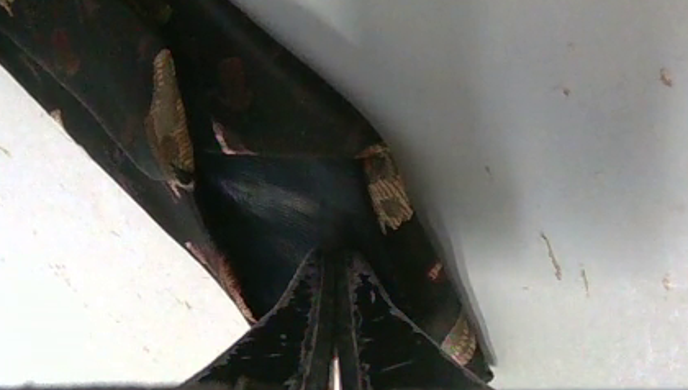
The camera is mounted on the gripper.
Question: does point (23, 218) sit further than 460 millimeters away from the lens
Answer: no

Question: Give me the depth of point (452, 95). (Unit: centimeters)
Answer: Seen from the camera, point (452, 95) lies at a depth of 11.2 centimeters.

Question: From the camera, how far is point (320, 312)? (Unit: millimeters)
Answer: Point (320, 312) is at a depth of 105 millimeters.

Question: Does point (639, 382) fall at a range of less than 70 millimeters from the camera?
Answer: no

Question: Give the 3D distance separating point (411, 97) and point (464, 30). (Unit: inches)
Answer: distance from point (411, 97) to point (464, 30) is roughly 0.7 inches

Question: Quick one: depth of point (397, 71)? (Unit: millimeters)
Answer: From the viewpoint of this photo, point (397, 71) is 116 millimeters away.

